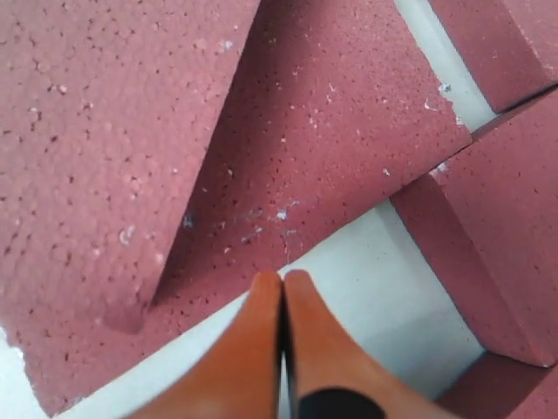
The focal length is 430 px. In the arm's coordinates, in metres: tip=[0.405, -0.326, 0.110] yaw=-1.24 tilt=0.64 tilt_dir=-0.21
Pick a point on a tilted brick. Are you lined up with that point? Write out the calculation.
Tilted brick: pixel (95, 130)
Where the gripper would land, going straight down: (226, 291)
Offset right in the picture ≈ -0.053 m
Offset up in the picture ≈ 0.054 m
Picture right, in the arm's axes = (cos(yaw), sin(yaw)) = (cos(-1.24), sin(-1.24)) = (0.325, -0.946)
Picture up, in the arm's axes = (-sin(yaw), cos(yaw)) = (0.946, 0.325)
Move = offset right × picture right + offset up × picture up = -0.053 × (0.325, -0.946) + 0.054 × (0.946, 0.325) = (0.034, 0.068) m
Goal = tip + move = (0.405, -0.326) + (0.034, 0.068) = (0.439, -0.258) m
Distance to move = √(0.034² + 0.068²) = 0.076 m
Lined up (within 0.02 m)? 0.076 ≥ 0.02, so no
